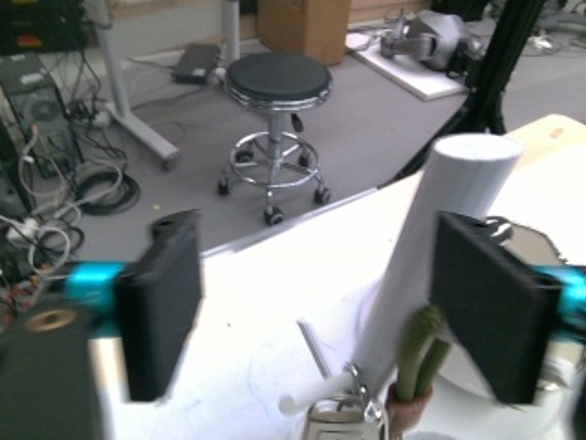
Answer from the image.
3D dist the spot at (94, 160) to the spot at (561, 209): 1514 millimeters.
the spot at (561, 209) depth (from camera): 504 millimeters.
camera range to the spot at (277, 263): 430 millimeters.
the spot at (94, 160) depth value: 1513 millimeters.
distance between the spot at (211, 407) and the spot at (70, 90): 2065 millimeters.
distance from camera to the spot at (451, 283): 91 millimeters.
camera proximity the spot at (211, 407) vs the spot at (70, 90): The spot at (211, 407).
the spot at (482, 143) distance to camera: 107 millimeters.
